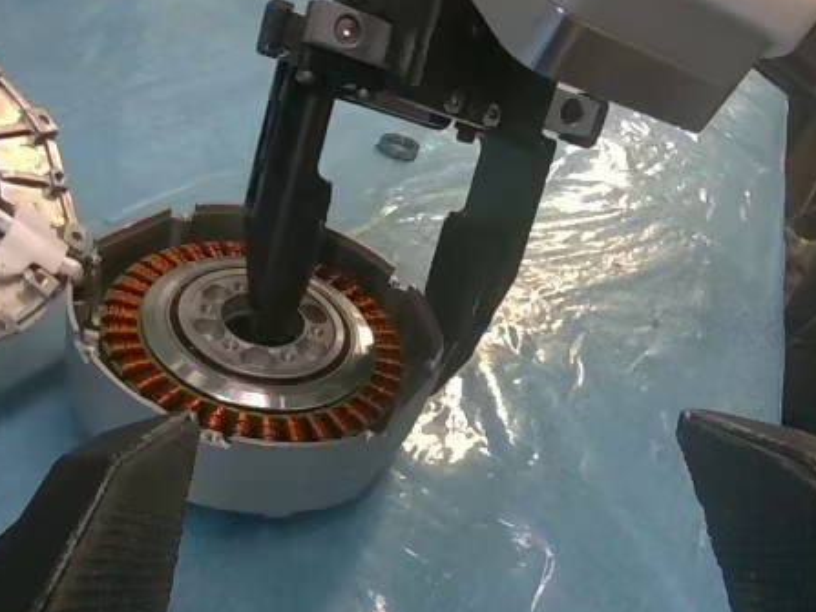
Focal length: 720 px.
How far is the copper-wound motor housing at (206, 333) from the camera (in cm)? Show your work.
Real size ~ 9.1 cm
Edges: (92, 270), (400, 441)
Size in the image = sqrt((400 - 92)**2 + (441 - 270)**2) = 352 px
Distance = focal length * real size / size in the image = 720 * 9.1 / 352 = 18.6 cm
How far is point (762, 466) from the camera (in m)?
0.080
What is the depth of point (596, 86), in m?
0.105
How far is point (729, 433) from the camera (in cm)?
8.8
